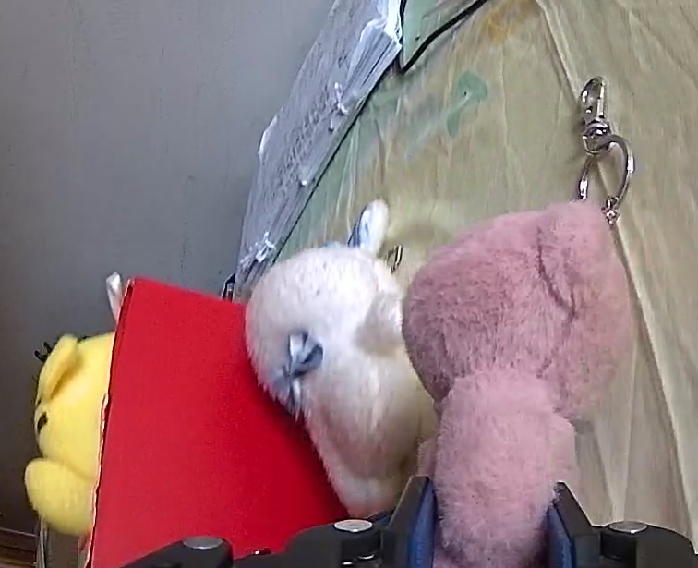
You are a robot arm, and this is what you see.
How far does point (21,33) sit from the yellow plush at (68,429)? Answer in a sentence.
Point (21,33) lies at a distance from the yellow plush at (68,429) of about 57.3 centimetres.
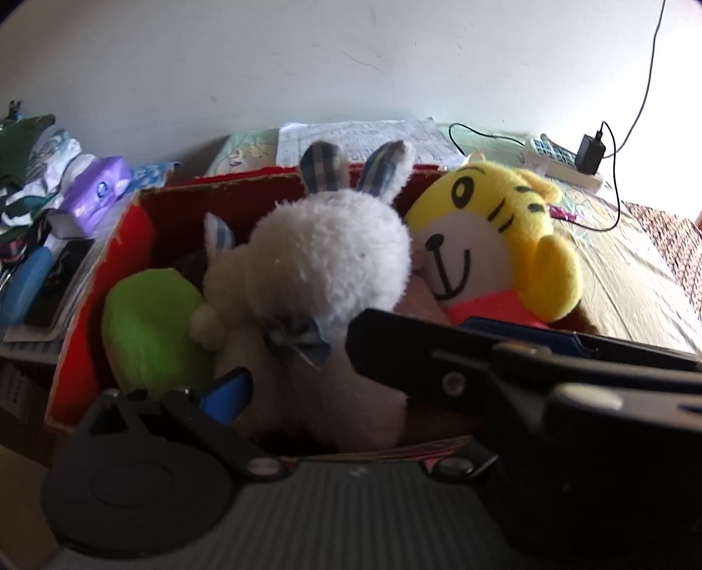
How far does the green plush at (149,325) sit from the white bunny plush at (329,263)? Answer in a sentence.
The green plush at (149,325) lies at a distance from the white bunny plush at (329,263) of about 10.7 centimetres.
